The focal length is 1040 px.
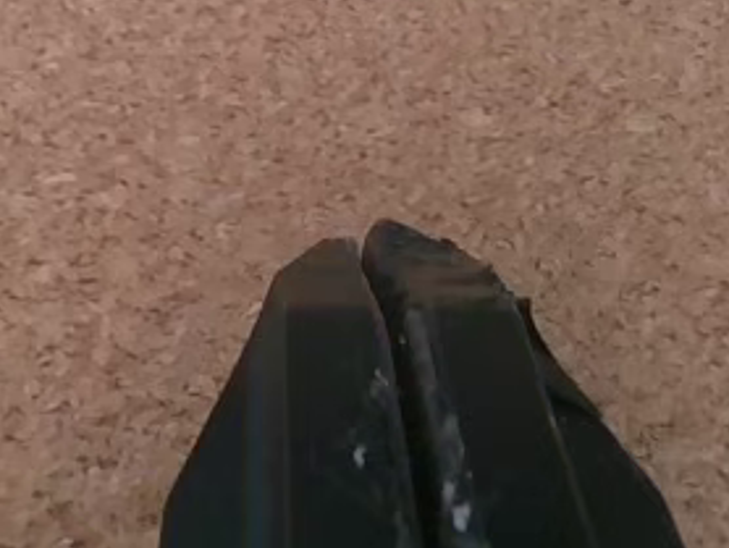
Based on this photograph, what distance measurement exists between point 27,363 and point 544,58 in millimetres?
71

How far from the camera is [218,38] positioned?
0.424ft

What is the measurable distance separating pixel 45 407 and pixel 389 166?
4.6cm

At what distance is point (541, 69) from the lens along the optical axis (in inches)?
5.01

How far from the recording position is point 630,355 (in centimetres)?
10.5

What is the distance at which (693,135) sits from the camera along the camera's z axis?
12.2 centimetres

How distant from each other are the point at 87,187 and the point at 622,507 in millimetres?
70

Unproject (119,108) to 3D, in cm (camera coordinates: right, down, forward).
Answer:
(-2.9, -2.0, 12.1)

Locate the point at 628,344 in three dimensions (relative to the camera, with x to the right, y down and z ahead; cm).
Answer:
(2.6, 0.7, 10.5)

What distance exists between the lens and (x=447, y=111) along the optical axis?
123mm

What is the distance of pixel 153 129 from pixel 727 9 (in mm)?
76

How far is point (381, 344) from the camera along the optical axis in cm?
7.6

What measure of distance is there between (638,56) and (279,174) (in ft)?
0.158

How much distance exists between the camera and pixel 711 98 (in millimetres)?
125

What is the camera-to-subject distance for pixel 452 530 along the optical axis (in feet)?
0.205

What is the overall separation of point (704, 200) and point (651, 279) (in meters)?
0.013

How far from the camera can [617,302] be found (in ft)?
0.355

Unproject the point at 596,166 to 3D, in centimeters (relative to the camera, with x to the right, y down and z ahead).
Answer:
(2.6, -1.2, 11.8)
